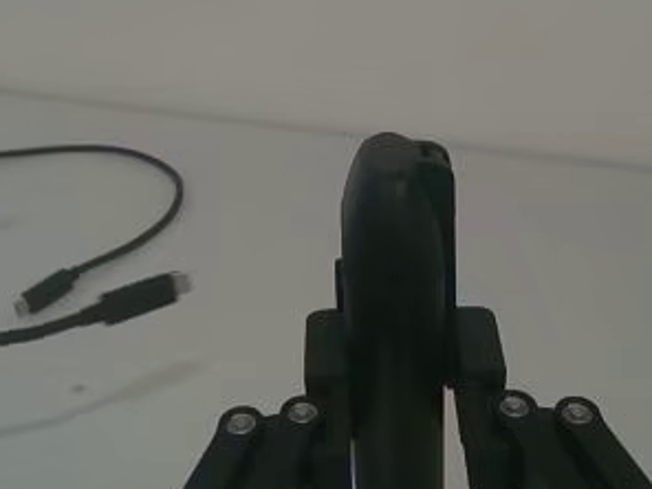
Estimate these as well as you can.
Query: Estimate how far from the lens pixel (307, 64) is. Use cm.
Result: Approx. 74.9 cm.
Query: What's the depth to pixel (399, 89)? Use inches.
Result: Approx. 29.2 in.
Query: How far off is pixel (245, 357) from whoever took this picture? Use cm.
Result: Approx. 53.1 cm.
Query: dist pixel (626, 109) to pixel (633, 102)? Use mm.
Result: Approx. 8 mm.
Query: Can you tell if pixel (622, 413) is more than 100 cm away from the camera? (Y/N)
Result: N.
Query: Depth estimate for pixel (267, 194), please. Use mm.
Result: Approx. 675 mm.
